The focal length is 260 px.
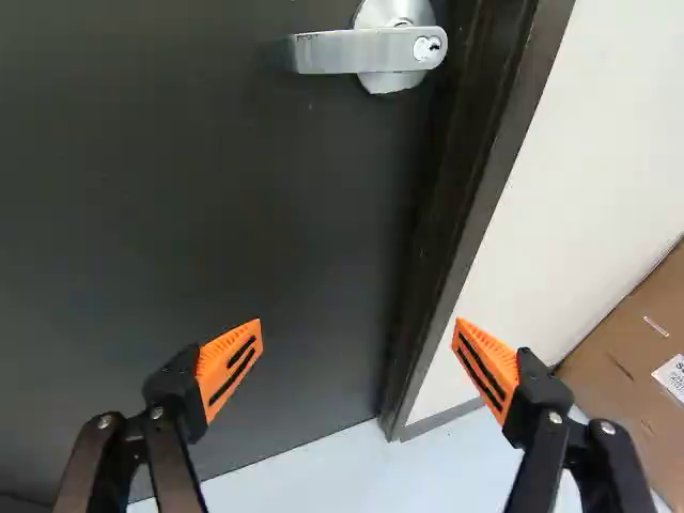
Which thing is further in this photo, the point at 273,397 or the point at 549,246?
the point at 273,397

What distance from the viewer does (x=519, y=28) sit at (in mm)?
189

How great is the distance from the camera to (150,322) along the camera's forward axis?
335 millimetres

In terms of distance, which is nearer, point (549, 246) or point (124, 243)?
point (124, 243)

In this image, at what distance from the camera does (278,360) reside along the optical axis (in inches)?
18.80

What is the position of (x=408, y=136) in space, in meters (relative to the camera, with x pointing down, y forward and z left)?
(-0.151, 0.293, -0.068)

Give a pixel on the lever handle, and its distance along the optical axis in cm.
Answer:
(370,50), 17.9 cm

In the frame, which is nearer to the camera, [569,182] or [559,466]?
[559,466]

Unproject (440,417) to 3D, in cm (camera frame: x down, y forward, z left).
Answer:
(49.6, 83.7, -30.0)

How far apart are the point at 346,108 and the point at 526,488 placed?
0.297 m

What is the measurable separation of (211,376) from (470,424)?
1.031m

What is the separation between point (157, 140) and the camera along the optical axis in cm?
22.4

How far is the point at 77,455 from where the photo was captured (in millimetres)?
88

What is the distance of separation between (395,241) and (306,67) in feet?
0.833

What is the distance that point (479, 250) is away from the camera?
34.1cm

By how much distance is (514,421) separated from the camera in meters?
0.114

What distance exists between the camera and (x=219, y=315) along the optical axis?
0.365m

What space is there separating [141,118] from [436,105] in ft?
0.921
